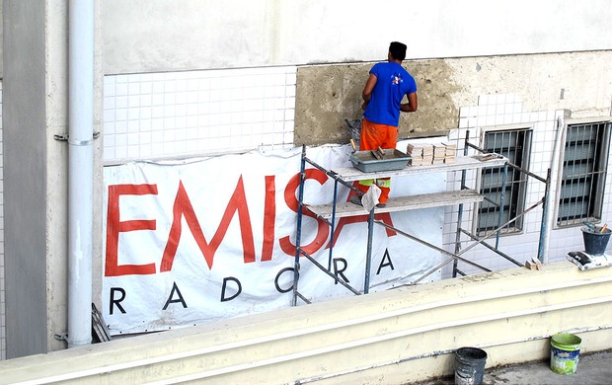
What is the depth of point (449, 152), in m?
12.266
